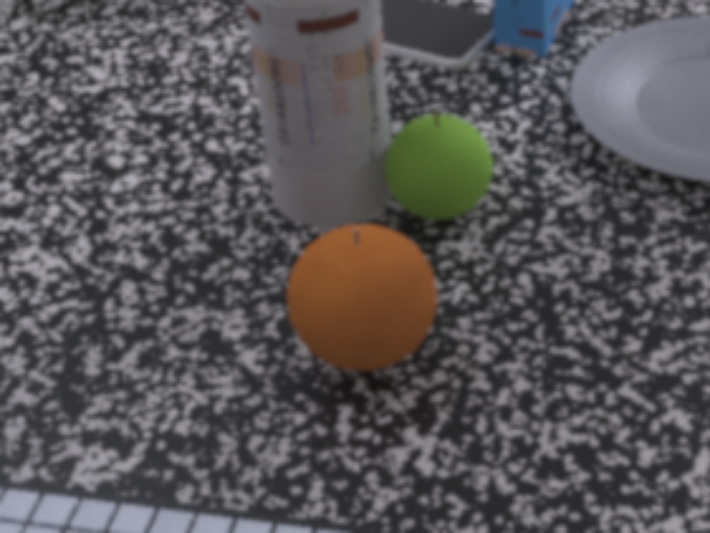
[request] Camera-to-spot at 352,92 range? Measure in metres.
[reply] 0.772 metres
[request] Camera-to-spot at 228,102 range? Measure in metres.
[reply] 0.946 metres
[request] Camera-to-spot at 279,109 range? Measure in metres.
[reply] 0.783 metres
